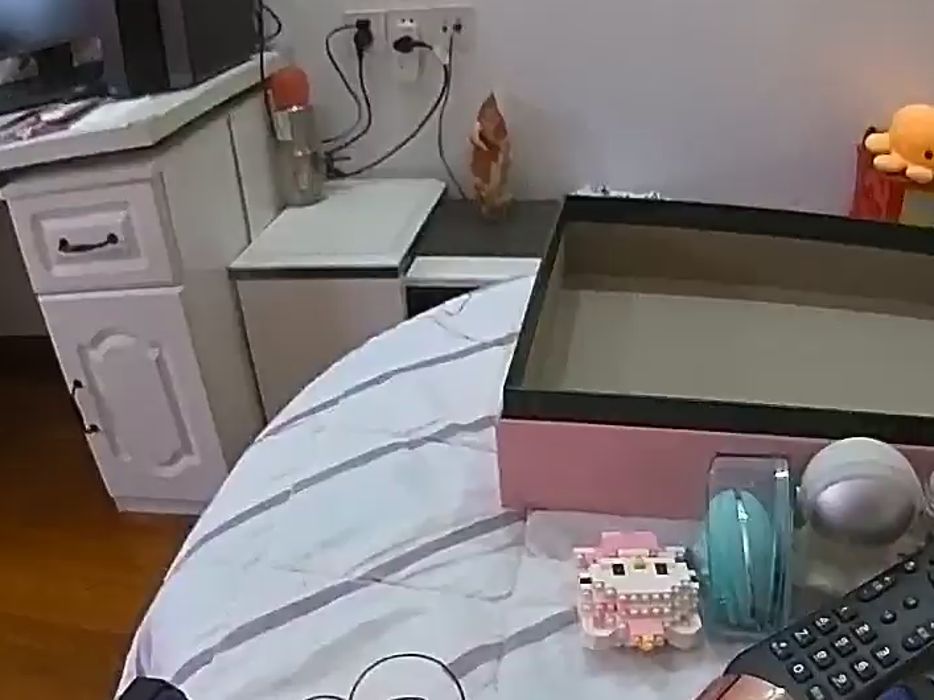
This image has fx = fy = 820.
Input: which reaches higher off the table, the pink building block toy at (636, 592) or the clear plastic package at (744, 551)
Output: the clear plastic package
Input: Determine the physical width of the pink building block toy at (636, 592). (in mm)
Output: 44mm
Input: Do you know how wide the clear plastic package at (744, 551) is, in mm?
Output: 34mm
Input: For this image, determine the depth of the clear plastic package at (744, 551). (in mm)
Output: 284mm
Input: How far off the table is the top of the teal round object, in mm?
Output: 40mm
